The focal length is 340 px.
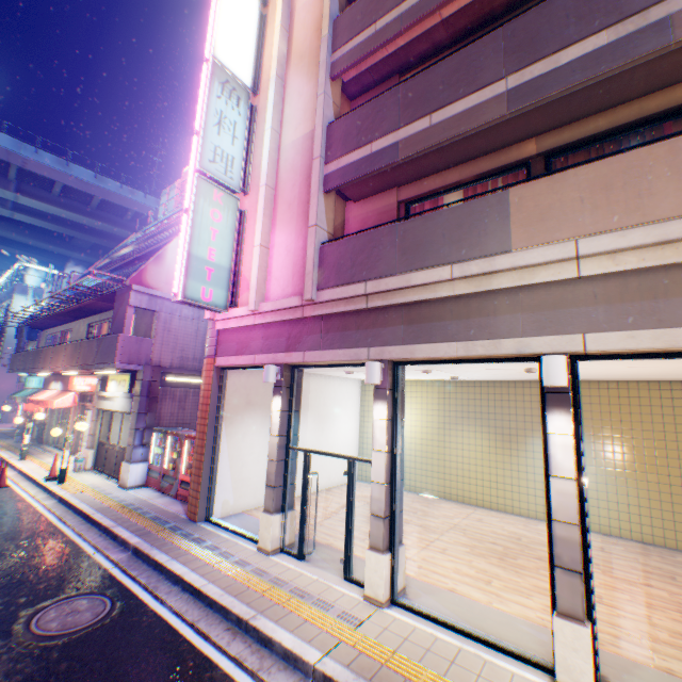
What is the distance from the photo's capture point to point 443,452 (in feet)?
42.4

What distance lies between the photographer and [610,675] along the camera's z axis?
4543 millimetres

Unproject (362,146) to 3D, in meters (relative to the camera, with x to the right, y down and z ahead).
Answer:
(0.48, -4.30, 7.53)

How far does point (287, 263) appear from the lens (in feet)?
28.5

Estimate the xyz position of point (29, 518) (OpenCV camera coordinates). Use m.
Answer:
(-8.67, 4.93, 9.48)

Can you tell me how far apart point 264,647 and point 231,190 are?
10.2m

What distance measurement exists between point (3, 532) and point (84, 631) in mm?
5634

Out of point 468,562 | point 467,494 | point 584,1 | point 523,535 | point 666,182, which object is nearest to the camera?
point 666,182

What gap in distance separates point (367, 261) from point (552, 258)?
3.26 meters

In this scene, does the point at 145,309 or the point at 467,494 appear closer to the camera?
the point at 467,494

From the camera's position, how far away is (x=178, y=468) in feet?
37.0

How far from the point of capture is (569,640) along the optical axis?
4273 mm

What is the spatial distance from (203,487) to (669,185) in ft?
36.5

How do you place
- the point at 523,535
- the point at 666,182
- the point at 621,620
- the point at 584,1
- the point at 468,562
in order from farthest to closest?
the point at 523,535 → the point at 468,562 → the point at 621,620 → the point at 584,1 → the point at 666,182

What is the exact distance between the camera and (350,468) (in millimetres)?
6969

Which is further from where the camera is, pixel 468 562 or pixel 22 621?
pixel 468 562

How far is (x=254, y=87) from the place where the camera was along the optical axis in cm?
1091

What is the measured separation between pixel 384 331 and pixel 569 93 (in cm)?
474

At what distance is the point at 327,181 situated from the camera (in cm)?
802

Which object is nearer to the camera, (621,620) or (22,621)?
(22,621)

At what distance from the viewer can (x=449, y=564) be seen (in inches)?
295

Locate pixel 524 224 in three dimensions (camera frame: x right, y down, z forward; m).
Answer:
(2.81, -1.78, 5.21)

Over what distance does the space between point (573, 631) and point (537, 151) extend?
7.70m
